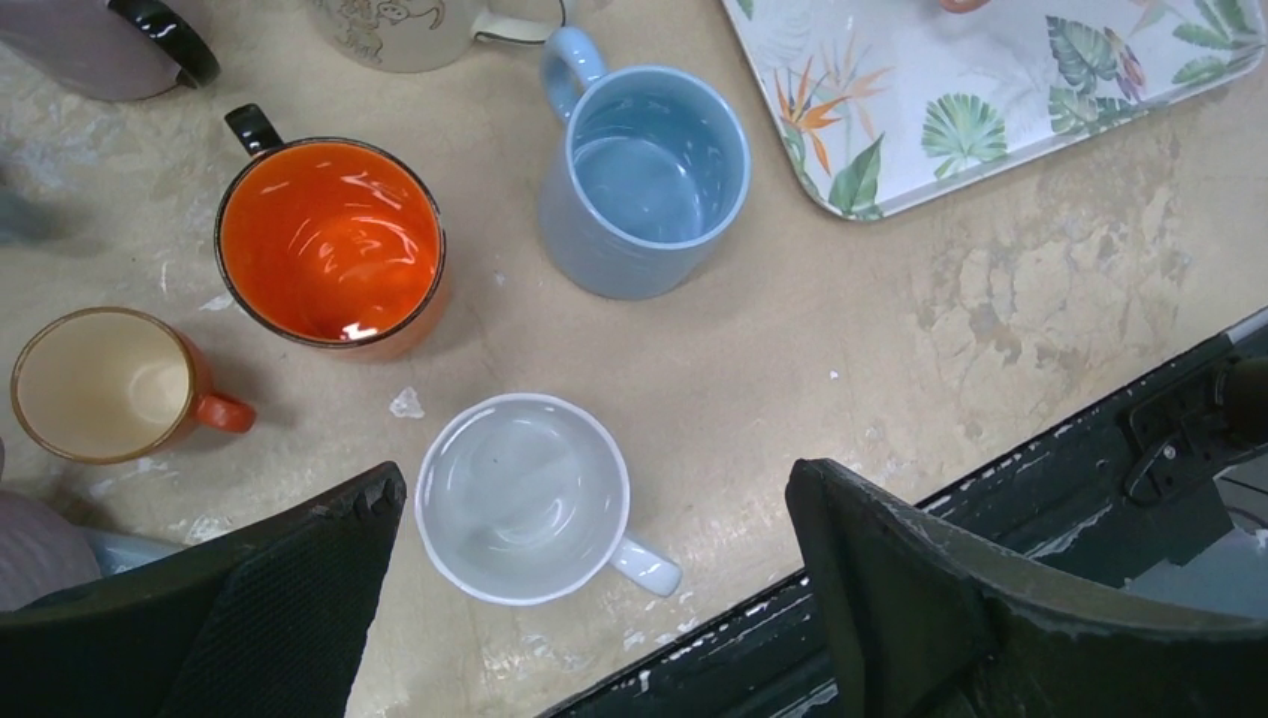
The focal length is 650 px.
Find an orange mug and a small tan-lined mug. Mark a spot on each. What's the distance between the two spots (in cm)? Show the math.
Orange mug: pixel (334, 244), depth ≈ 32.9 cm
Small tan-lined mug: pixel (105, 383), depth ≈ 27.1 cm
Offset across the image ≈ 9.9 cm
Depth offset = 32.9 - 27.1 = 5.8 cm
Distance = sqrt(offset across the image^2 + depth offset^2) = sqrt(9.9^2 + 5.8^2) = 11.5 cm
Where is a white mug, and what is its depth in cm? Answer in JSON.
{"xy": [525, 498], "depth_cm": 34.7}
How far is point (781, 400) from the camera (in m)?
0.393
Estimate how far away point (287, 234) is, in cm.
30.0
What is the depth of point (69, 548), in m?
0.277
